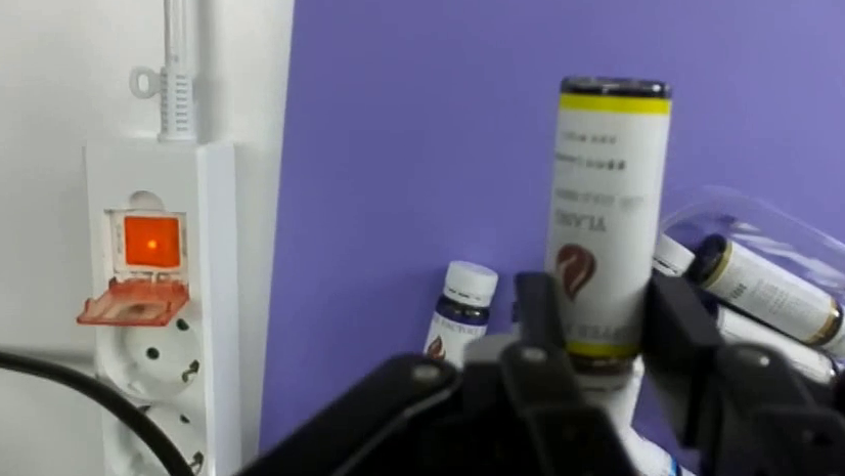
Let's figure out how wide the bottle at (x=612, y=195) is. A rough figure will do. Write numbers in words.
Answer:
Two centimetres
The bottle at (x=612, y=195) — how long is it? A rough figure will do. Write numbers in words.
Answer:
Six centimetres
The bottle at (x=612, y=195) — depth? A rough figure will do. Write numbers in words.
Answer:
Fifteen centimetres
